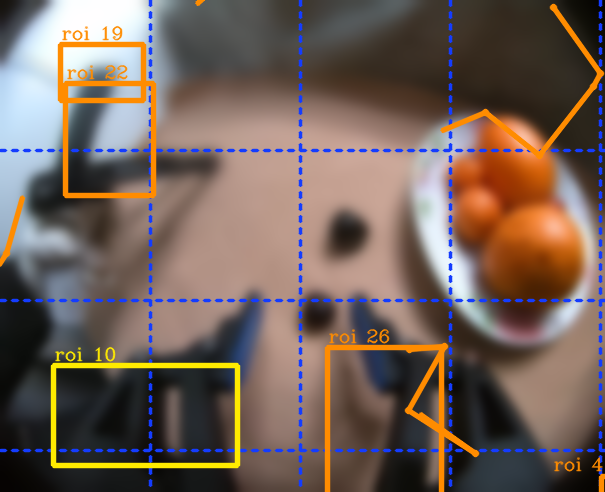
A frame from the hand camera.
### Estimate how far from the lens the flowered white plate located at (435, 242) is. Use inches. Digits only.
4.8

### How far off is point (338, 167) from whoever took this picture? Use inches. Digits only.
7.4

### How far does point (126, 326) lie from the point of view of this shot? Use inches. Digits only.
7.6

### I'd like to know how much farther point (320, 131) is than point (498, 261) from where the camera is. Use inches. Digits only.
4.7

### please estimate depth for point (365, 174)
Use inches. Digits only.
7.1

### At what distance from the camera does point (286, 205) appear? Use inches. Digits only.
7.4

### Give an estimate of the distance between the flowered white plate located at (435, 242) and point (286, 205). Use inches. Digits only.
4.6

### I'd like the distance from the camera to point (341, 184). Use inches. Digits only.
7.2

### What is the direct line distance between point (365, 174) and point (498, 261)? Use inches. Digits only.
4.8

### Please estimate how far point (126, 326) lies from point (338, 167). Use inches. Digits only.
11.0

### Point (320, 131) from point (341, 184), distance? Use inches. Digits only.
2.7

